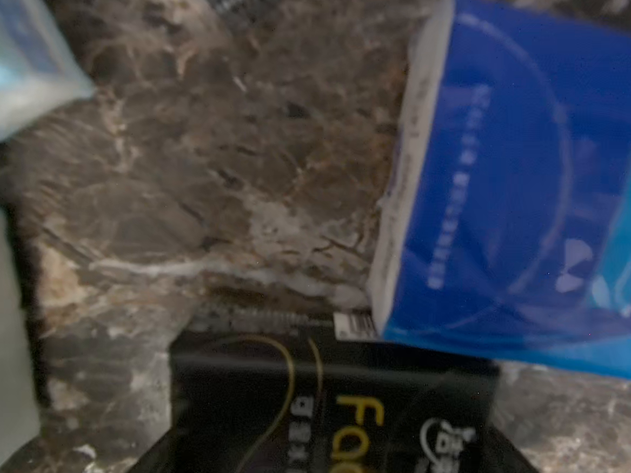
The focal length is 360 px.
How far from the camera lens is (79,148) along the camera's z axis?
0.268 feet

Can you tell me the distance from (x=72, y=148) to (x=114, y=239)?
0.80 inches

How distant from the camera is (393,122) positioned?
0.080m

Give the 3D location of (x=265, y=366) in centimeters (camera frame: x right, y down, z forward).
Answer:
(-0.9, 2.3, 6.9)

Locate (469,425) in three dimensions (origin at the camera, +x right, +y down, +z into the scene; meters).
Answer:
(0.031, 0.035, 0.072)

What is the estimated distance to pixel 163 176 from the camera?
8.3 centimetres

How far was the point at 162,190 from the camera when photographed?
8.4 cm

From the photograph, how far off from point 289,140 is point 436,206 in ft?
0.125

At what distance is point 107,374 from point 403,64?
10.0cm

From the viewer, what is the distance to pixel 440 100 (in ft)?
0.178

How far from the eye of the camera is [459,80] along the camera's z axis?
0.054 m

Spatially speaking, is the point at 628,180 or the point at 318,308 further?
the point at 318,308

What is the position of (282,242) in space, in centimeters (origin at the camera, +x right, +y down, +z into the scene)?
(-0.8, 0.1, 8.7)

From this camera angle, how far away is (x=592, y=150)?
0.054 m

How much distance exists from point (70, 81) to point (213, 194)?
0.106ft

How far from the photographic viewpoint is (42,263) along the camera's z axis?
88mm

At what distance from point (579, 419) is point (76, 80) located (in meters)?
0.142

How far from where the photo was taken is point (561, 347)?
0.062 m

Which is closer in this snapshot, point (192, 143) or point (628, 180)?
point (628, 180)

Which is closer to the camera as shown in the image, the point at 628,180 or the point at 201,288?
the point at 628,180

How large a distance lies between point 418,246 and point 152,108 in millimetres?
62
